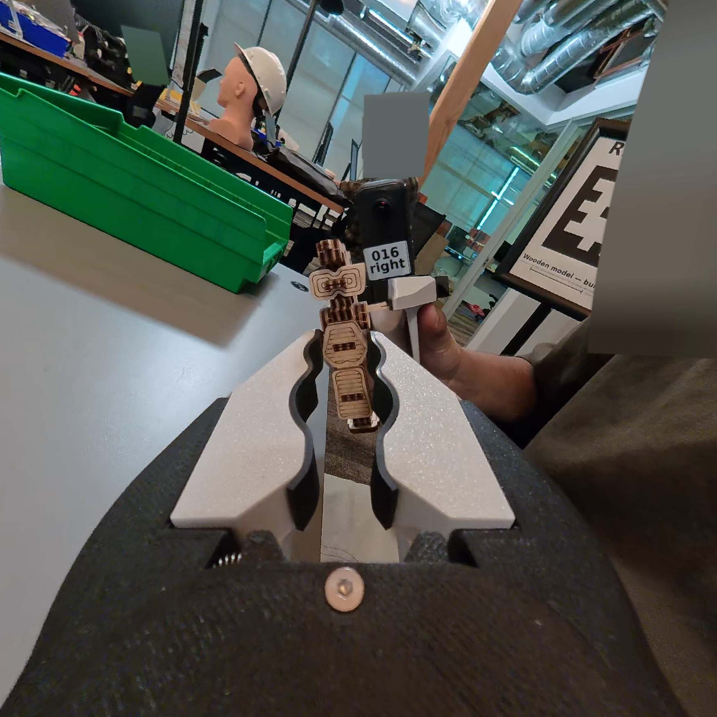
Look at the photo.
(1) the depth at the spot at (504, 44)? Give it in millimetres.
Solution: Approximately 3098 millimetres
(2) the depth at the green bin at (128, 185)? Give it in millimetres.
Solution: Approximately 350 millimetres
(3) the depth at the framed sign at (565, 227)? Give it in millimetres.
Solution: Approximately 626 millimetres
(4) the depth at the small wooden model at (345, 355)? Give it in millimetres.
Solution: Approximately 137 millimetres
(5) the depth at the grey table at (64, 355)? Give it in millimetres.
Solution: Approximately 212 millimetres
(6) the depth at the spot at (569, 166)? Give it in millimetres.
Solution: Approximately 624 millimetres
